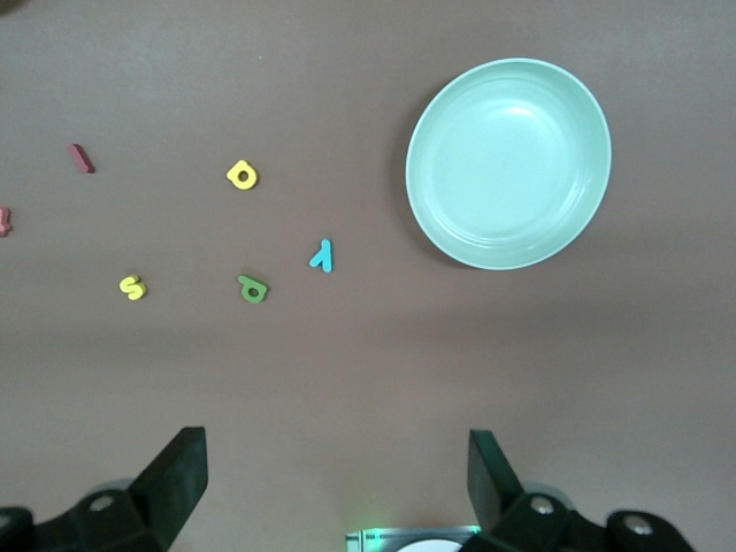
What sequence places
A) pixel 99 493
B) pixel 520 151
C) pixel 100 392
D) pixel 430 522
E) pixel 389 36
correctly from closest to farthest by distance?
pixel 99 493 < pixel 389 36 < pixel 520 151 < pixel 100 392 < pixel 430 522

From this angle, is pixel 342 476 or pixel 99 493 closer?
pixel 99 493

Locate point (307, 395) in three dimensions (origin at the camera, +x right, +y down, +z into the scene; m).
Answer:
(-0.075, 0.139, 0.527)

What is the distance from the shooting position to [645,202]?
46.4 centimetres

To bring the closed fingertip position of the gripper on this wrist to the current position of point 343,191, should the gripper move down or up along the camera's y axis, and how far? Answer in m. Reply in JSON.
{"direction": "up", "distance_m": 0.148}

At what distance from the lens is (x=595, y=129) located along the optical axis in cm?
42.0

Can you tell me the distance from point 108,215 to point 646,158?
1.825ft

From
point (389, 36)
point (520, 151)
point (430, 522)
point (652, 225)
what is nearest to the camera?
point (389, 36)

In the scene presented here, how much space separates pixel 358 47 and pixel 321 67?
1.53 inches

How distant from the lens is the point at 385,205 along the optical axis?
46.0cm

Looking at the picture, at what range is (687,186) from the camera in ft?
1.509

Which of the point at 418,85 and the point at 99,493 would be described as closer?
the point at 99,493

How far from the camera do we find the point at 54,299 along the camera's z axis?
48.4 cm

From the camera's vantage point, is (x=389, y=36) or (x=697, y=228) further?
(x=697, y=228)

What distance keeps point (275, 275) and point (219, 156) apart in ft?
0.437

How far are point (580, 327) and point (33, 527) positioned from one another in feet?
1.685

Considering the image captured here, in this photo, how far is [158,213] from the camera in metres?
0.457

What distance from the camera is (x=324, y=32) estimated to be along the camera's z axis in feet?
1.344

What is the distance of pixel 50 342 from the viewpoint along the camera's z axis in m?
0.500

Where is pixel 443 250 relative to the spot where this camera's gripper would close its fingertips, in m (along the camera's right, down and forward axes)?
(0.083, -0.087, 0.283)

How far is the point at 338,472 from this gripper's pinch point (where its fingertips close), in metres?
0.442

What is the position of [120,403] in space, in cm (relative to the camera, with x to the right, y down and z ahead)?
(-29.9, 14.9, 52.6)

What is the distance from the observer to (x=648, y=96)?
1.418 feet

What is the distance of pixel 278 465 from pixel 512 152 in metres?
0.458

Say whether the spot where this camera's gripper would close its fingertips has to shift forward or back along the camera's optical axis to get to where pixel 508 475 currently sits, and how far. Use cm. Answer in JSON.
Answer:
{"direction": "back", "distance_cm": 4.6}

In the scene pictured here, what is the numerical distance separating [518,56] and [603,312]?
11.40 inches

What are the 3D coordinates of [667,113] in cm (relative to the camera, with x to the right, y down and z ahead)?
(29.5, -16.3, 43.7)
